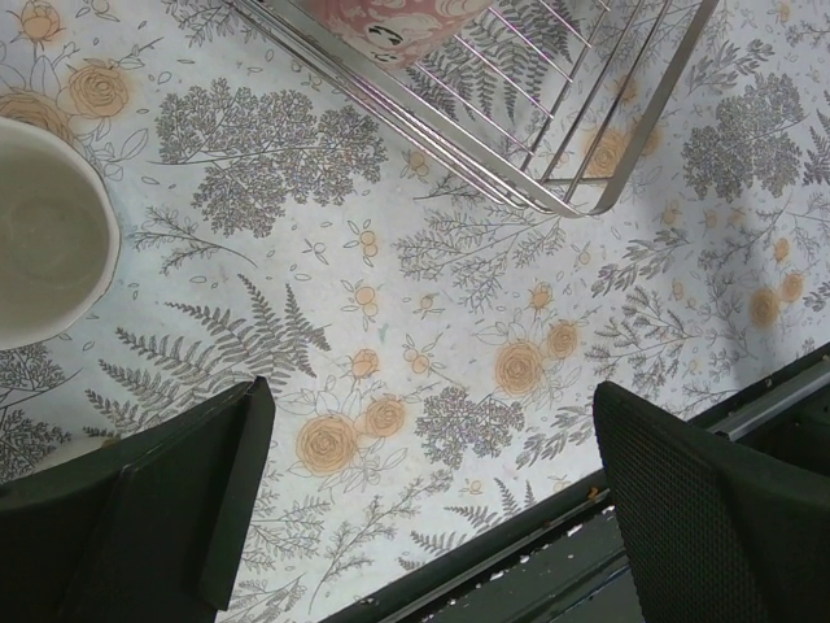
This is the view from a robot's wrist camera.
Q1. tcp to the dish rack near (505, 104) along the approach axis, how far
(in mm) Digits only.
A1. 280

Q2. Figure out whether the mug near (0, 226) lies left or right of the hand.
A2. left

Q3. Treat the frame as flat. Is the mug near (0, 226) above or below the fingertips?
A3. above

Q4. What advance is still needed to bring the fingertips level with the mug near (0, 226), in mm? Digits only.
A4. 133

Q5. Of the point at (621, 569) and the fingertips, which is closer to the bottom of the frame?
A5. the point at (621, 569)

